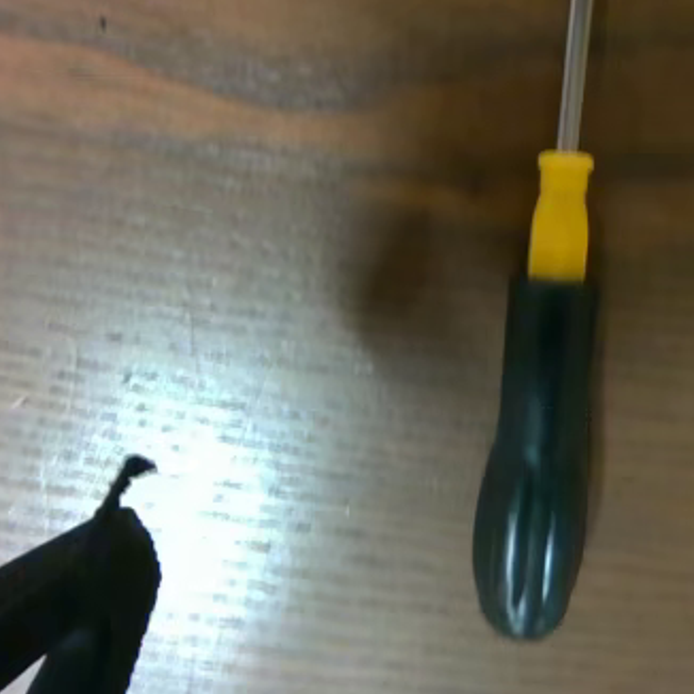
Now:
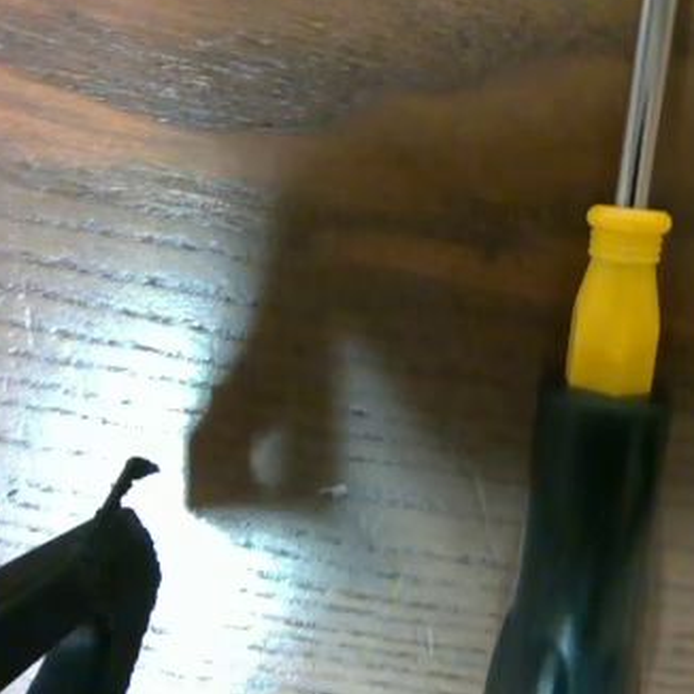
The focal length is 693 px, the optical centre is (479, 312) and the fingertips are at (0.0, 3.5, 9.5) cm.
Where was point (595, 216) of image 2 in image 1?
[542, 158]
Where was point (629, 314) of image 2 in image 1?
[567, 226]
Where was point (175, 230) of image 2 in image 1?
[252, 181]
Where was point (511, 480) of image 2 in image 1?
[491, 357]
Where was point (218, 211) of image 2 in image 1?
[282, 167]
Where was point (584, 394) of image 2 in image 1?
[539, 281]
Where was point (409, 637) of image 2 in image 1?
[419, 486]
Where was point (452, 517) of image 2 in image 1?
[450, 389]
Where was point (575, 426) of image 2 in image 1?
[535, 303]
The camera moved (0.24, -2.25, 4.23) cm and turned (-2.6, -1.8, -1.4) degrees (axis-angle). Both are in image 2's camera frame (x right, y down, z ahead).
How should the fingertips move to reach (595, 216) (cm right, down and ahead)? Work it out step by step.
Same point in image 1: (542, 158)
Lens distortion: small
Without the rotation = (542, 158) rotated by (2.6, 1.8, 1.4) degrees = (569, 126)
Disparity in y = 126 - 216 = -90 px
Pixels from centre = 126 - 312 = -186 px
Depth = (focal length × move down - pixels from centre × move ahead) / disparity = (693 × (-2.25) - (-186) × 4.23) / (-90) = (-1559.25 - (-786.78)) / (-90) = -772.47 / (-90) = 8.6 cm
Right of the camera = (x - centre x) × depth / focal length = (595 - 479) × 8.6 / 693 = 1.4 cm
Down from the camera = (y - centre y) × depth / focal length = (216 - 312) × 8.6 / 693 = -1.2 cm
From the fingertips = (right, down, depth) - fingertips = (1.4, -1.2, 8.6) - (0.0, 3.5, 9.5) = (1.4, -4.7, -0.9) cm
Between the fingers? no
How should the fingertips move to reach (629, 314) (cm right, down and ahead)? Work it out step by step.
Same point in image 1: (567, 226)
Lens distortion: small
Without the rotation = (567, 226) rotated by (2.6, 1.8, 1.4) degrees = (592, 196)
Disparity in y = 196 - 314 = -118 px
Pixels from centre = 196 - 312 = -116 px
Depth = (focal length × move down - pixels from centre × move ahead) / disparity = (693 × (-2.25) - (-116) × 4.23) / (-118) = (-1559.25 - (-490.68)) / (-118) = -1068.57 / (-118) = 9.1 cm
Right of the camera = (x - centre x) × depth / focal length = (629 - 479) × 9.1 / 693 = 2.0 cm
Down from the camera = (y - centre y) × depth / focal length = (314 - 312) × 9.1 / 693 = 0.0 cm
From the fingertips = (right, down, depth) - fingertips = (2.0, 0.0, 9.1) - (0.0, 3.5, 9.5) = (2.0, -3.5, -0.4) cm
Between the fingers? no
